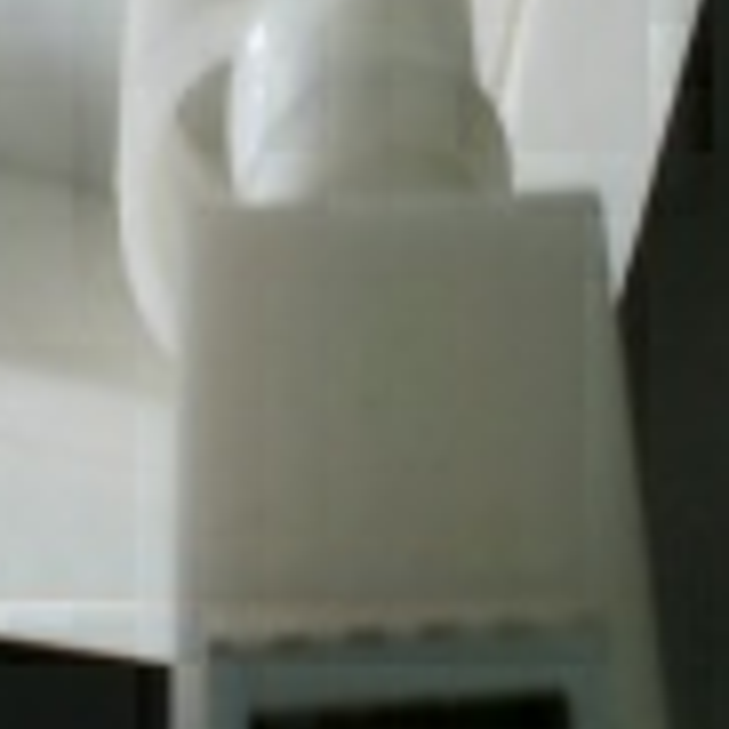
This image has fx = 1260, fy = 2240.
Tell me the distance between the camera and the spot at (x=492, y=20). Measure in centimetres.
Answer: About 14.6 cm.
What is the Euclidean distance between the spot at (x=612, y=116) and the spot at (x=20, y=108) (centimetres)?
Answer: About 7.9 cm.
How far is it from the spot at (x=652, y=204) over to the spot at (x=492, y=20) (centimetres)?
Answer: About 5.4 cm.
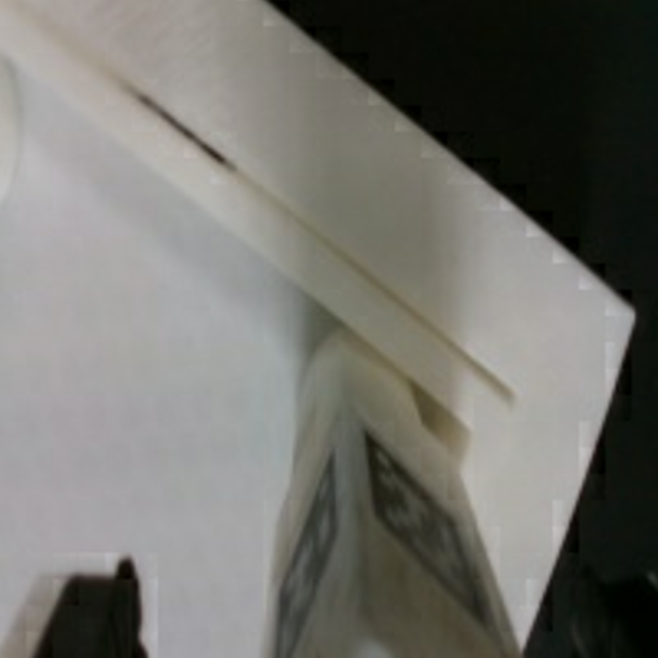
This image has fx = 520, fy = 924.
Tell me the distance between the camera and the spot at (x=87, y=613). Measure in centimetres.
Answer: About 7.3 cm.
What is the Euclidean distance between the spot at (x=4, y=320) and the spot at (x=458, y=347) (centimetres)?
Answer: About 11.9 cm.
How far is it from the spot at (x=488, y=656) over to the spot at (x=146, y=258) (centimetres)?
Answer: About 10.3 cm.
